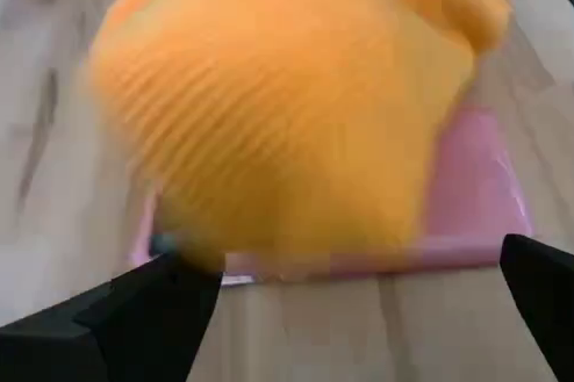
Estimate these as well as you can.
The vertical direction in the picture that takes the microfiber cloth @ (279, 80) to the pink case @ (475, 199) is down.
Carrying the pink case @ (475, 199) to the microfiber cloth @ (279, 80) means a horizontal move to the left in the frame.
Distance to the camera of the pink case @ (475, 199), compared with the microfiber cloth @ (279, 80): farther.
